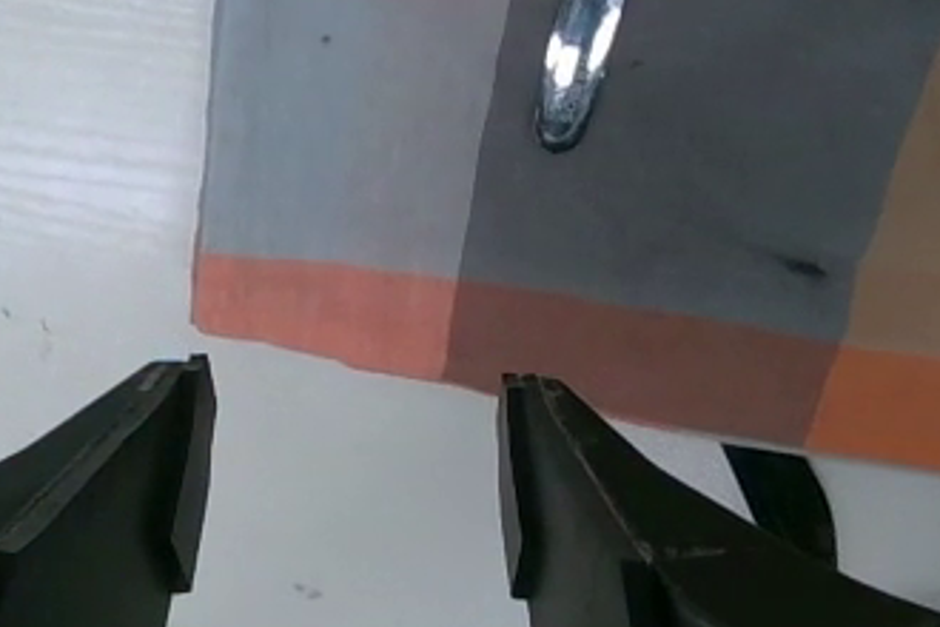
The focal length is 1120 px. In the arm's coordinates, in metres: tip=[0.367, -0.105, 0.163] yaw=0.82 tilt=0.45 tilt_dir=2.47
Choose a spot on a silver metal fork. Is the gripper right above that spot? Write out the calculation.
Silver metal fork: pixel (593, 4)
Spot straight below the gripper: (394, 93)
Offset right in the image ≈ 0.048 m
Offset up in the image ≈ 0.023 m
Image right, in the arm's axes = (cos(yaw), sin(yaw)) = (cos(0.82), sin(0.82)) = (0.682, 0.731)
Image up, in the arm's axes = (-sin(yaw), cos(yaw)) = (-0.731, 0.682)
Move = offset right × image right + offset up × image up = 0.048 × (0.682, 0.731) + 0.023 × (-0.731, 0.682) = (0.016, 0.051) m
Goal = tip + move = (0.367, -0.105) + (0.016, 0.051) = (0.383, -0.054) m
Length of the move = √(0.016² + 0.051²) = 0.053 m
Lined up (within 0.02 m)? 0.053 ≥ 0.02, so no
